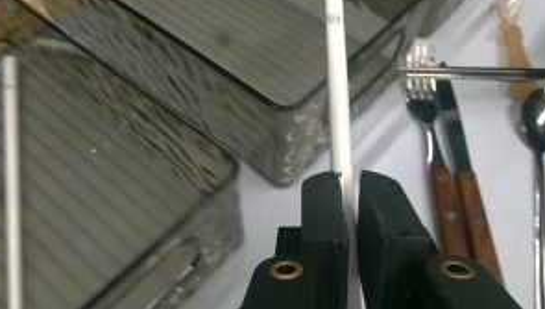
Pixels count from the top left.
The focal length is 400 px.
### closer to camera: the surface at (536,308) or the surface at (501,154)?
the surface at (536,308)

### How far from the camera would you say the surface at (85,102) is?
29 cm

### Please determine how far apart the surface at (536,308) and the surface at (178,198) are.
22 cm

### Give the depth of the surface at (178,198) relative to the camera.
25 cm

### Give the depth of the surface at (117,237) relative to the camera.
24 cm

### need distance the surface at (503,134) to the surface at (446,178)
7 cm

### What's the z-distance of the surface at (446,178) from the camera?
25 cm

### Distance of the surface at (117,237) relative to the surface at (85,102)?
10 cm

